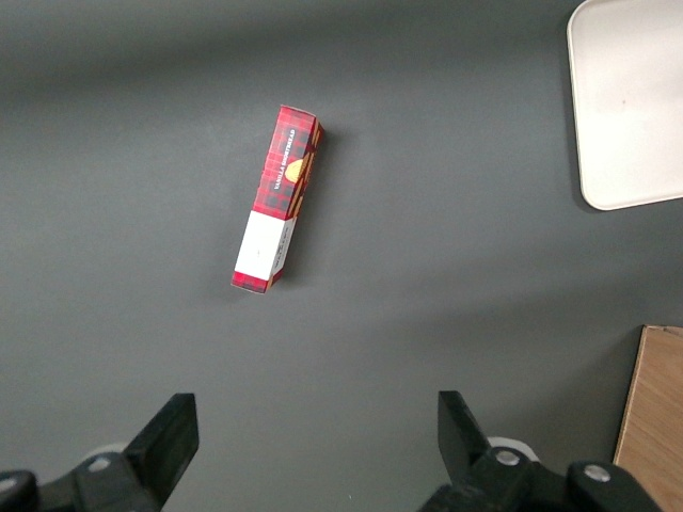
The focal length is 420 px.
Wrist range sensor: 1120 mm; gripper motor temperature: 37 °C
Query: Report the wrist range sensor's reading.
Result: The wrist range sensor reads 1120 mm.
Query: please estimate depth for the tray at (631, 106)
Result: Around 507 mm
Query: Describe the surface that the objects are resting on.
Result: A plain, smooth grey surface
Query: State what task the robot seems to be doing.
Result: The gripper seems to be approaching a small box, perhaps to pick it up, but the exact task isn't clear.
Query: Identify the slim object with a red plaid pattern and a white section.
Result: A small cardboard product box
